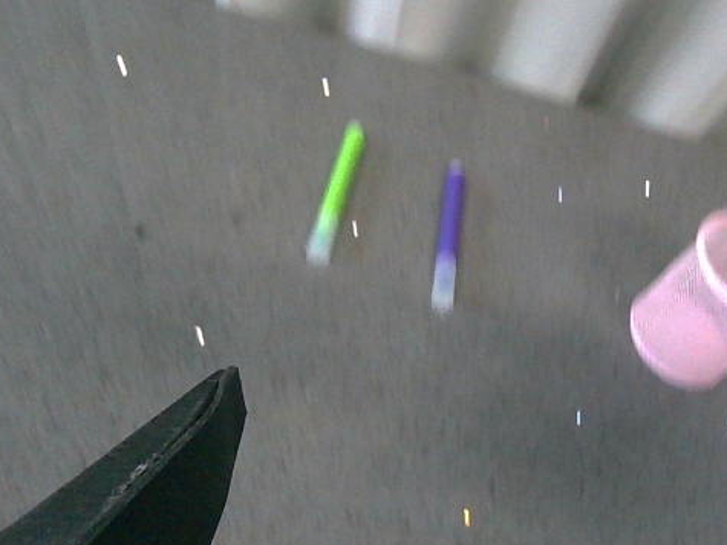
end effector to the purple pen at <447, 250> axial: 32.0 centimeters
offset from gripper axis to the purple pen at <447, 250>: 0.6 centimeters to the right; 14.7 centimeters down
